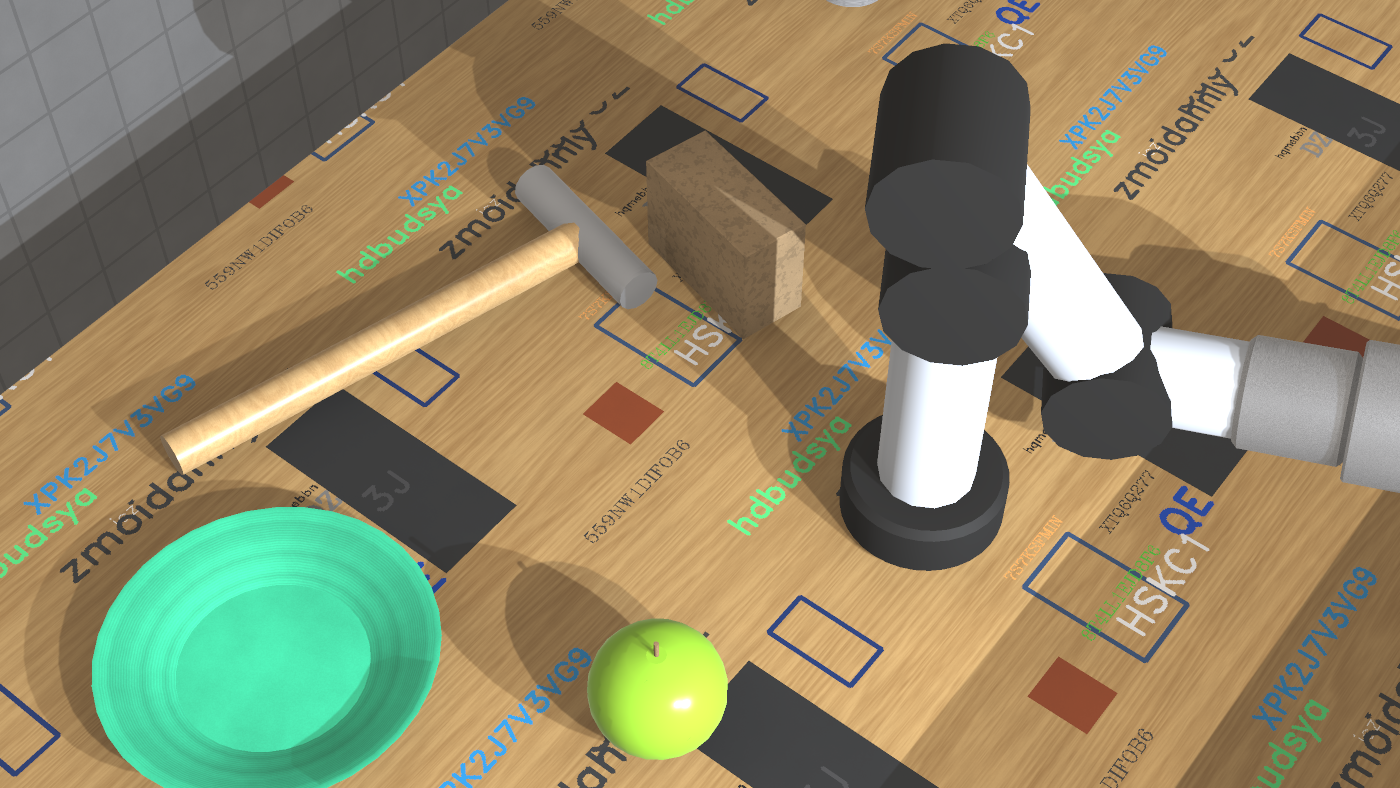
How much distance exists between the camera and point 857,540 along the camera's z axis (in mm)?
1057

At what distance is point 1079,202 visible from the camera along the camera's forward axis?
122.1 cm

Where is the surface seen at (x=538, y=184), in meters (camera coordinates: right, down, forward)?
(-0.097, -0.126, 1.194)

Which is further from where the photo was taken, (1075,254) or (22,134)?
(22,134)

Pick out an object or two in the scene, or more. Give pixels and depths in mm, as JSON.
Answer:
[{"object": "hammer", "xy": [427, 320], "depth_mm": 1131}, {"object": "plate", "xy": [267, 652], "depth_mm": 1015}]

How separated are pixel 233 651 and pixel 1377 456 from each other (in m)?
0.583

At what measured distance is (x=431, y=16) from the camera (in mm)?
1552

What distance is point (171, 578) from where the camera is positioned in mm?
1029

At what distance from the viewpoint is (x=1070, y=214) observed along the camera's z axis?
1215 millimetres

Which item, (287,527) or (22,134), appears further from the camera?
(22,134)

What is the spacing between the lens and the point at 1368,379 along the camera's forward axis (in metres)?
0.984

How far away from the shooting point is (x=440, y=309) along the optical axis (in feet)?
3.722

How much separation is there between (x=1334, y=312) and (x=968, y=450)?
0.295 m

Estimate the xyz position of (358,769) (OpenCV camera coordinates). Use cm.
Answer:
(-16.4, 18.0, 95.4)

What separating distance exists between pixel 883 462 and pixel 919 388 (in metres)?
0.079

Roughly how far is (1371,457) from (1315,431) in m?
0.030

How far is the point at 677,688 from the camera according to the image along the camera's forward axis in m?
0.939

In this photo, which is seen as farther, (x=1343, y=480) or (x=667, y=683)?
(x=1343, y=480)
